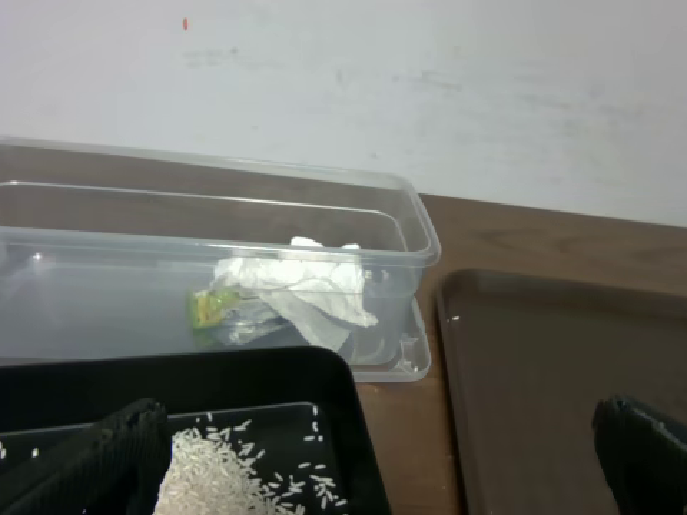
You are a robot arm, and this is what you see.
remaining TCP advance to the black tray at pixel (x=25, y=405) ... 0.117 meters.
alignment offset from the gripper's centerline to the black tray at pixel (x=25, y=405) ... Left: 0.191 meters, down: 0.109 meters.
